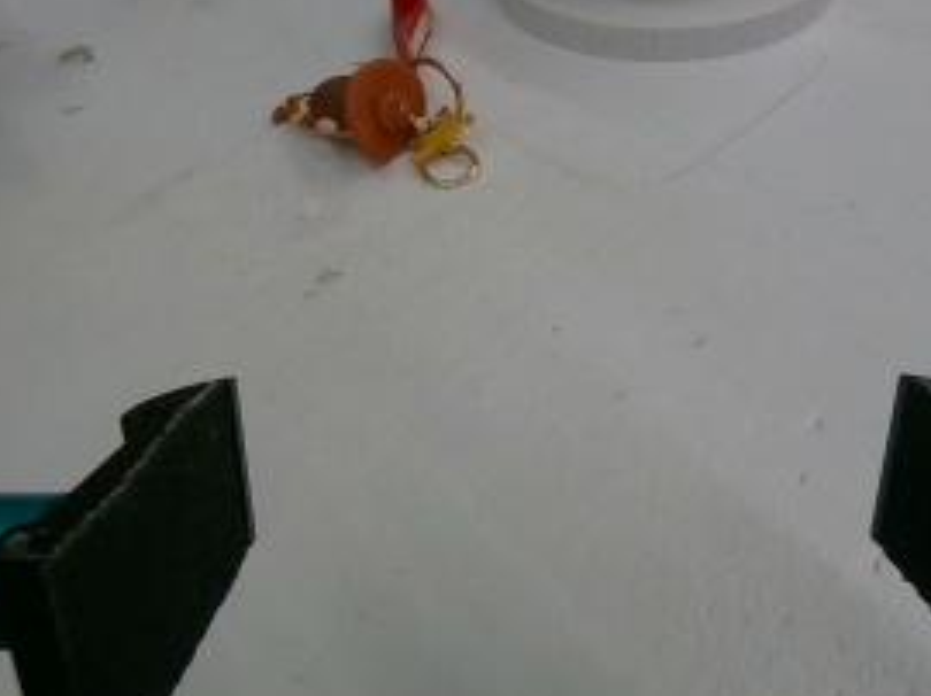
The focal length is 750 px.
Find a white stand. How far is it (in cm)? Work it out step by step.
Pixel: (708, 15)
Edges: (512, 17), (818, 17)
Span in pixels = 818 - 512 = 306 px
True span ≈ 14.0 cm
Depth = focal length * true span / span in pixels = 750 * 14.0 / 306 = 34.3 cm
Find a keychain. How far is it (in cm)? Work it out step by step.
Pixel: (363, 108)
Edges: (361, 66), (475, 176)
Span in pixels = sqrt((475 - 361)^2 + (176 - 66)^2) = 158 px
True span ≈ 5.9 cm
Depth = focal length * true span / span in pixels = 750 * 5.9 / 158 = 28.0 cm
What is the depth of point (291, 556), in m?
0.196
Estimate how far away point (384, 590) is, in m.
0.188
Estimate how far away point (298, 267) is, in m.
0.267
